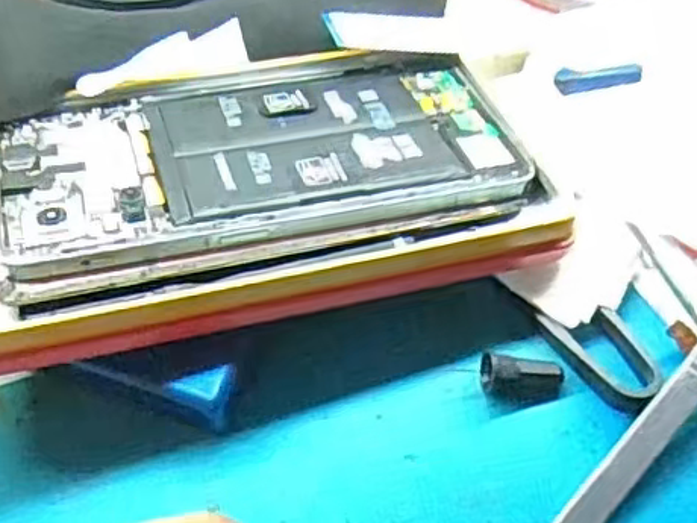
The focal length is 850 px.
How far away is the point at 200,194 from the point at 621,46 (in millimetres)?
166

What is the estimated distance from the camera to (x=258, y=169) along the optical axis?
0.250 meters

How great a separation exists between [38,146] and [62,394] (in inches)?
3.01

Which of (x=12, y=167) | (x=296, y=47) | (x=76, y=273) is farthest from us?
(x=296, y=47)

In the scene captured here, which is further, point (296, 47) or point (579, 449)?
point (296, 47)

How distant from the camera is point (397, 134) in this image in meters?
0.268

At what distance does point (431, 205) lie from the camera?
252mm

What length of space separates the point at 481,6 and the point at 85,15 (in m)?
0.146

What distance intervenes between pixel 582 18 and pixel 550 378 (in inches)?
5.88

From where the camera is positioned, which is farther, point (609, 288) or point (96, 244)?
point (609, 288)

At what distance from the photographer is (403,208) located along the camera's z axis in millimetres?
249

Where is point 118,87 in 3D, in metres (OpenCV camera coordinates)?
(-0.074, -0.056, 0.270)

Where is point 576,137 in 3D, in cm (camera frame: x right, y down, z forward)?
(7.3, -4.0, 28.3)

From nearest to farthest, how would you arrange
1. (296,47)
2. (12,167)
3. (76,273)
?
(76,273) < (12,167) < (296,47)

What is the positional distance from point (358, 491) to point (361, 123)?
114 mm

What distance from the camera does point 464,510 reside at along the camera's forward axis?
22.5 centimetres

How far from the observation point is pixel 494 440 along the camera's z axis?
0.235 meters

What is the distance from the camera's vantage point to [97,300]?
222 millimetres

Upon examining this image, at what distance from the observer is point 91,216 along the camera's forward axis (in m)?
0.232

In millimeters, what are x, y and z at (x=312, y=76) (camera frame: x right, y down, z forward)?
(-12, -63, 289)

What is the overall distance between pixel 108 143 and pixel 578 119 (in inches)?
5.98

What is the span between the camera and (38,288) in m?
0.218
